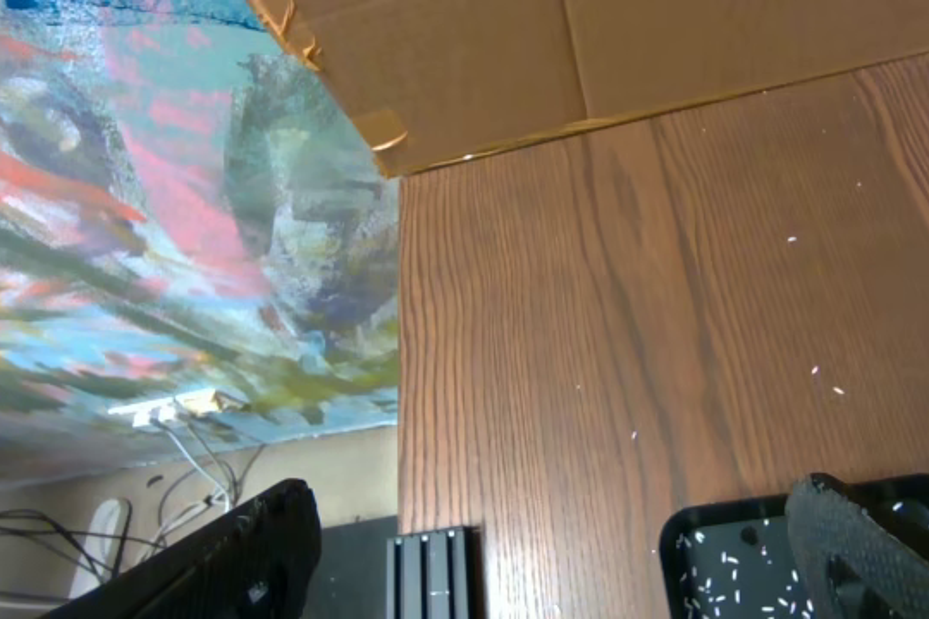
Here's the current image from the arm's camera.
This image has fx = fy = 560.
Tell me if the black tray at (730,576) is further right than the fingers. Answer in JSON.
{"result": true}
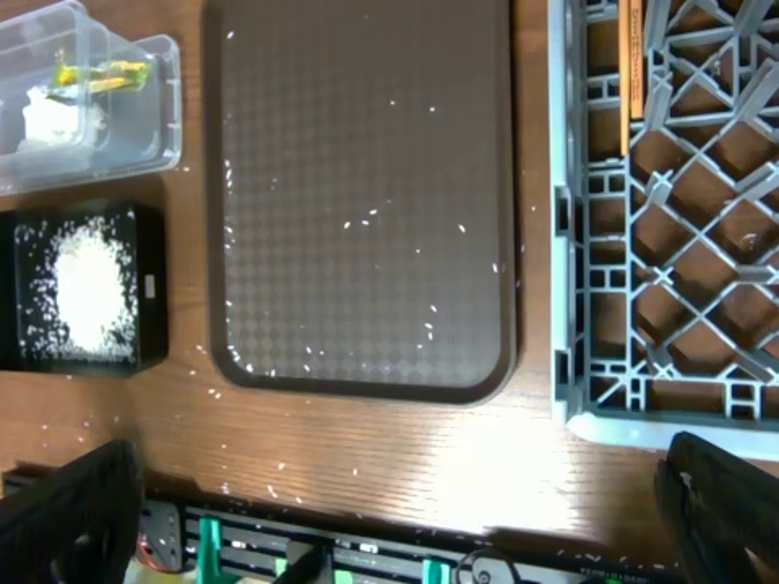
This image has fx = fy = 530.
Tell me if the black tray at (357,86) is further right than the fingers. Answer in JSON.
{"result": false}
